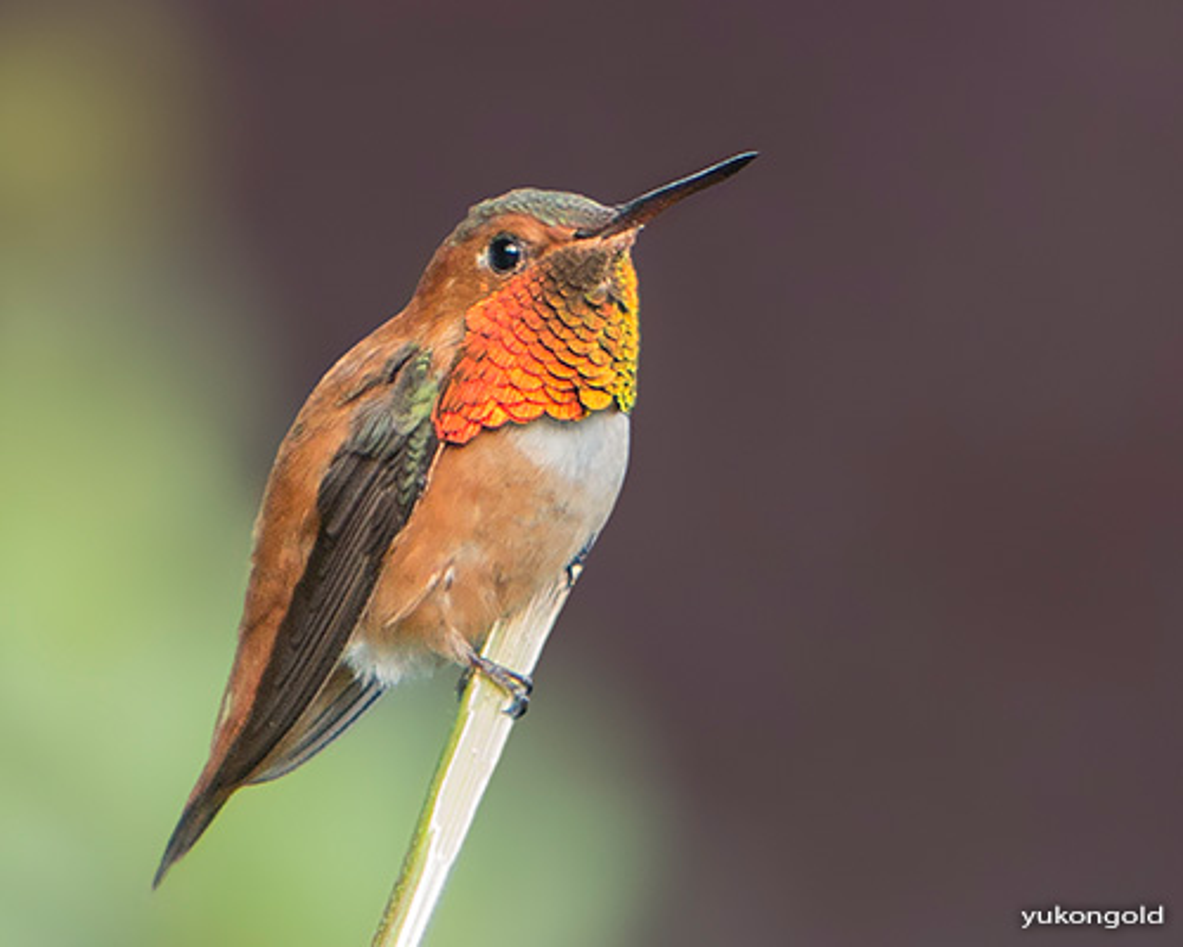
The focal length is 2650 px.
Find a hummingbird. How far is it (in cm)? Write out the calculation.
Location: (438, 479)
Opposite edges: (154, 884), (751, 152)
Apparent size = √((751 − 154)² + (884 − 152)²) = 945 px
Real size ≈ 7.8 cm
Distance from the camera = focal length × real size / apparent size = 2650 × 7.8 / 945 = 21.9 cm
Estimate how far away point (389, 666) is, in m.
0.232
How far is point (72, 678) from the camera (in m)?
0.246
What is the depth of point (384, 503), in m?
0.220
